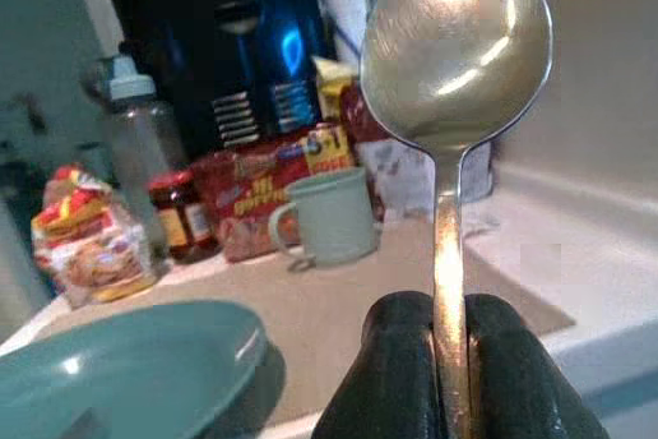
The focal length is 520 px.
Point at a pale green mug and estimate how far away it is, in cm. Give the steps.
Pixel: (328, 218)
Edge pixels: (269, 231), (371, 211)
Apparent size = sqrt((371 - 269)^2 + (231 - 211)^2) = 104 px
True size ≈ 9.8 cm
Depth = focal length * true size / apparent size = 520 * 9.8 / 104 = 49.0 cm
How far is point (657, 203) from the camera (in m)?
0.37
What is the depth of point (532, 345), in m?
0.08
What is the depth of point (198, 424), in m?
0.23
